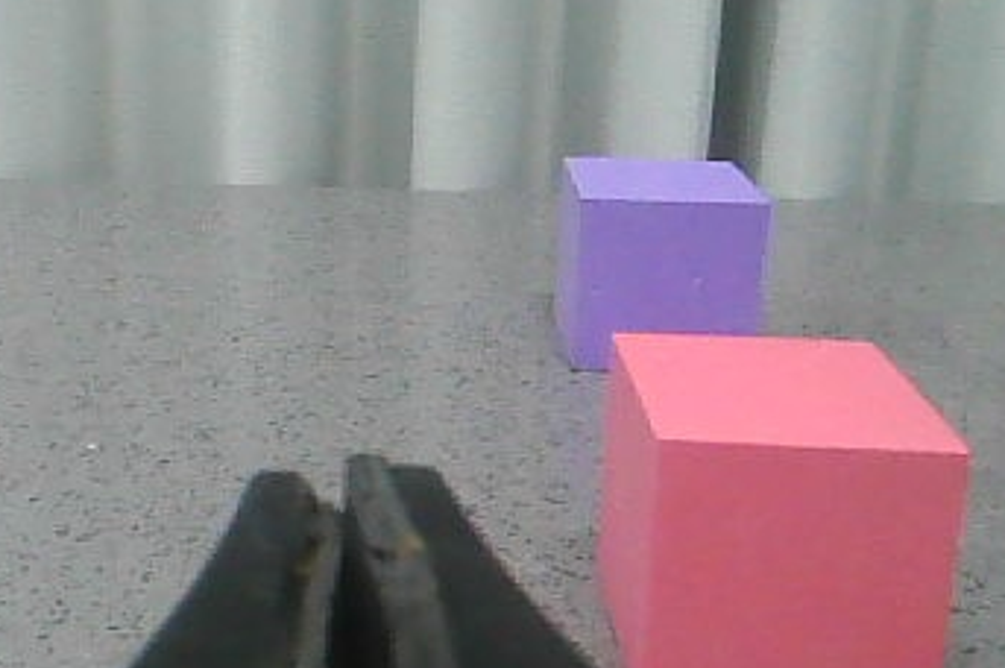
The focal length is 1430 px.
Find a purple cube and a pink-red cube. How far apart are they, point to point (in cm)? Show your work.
Purple cube: at (663, 241), depth ≈ 46.8 cm
Pink-red cube: at (780, 479), depth ≈ 28.0 cm
Difference in the image plane ≈ 5.0 cm
Depth difference = 46.8 - 28.0 = 18.8 cm
Total distance = √(difference in the image plane² + depth difference²) = √(5.0² + 18.8²) = 19.5 cm
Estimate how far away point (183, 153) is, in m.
0.743
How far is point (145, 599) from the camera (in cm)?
33.4
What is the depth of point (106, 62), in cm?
73.9
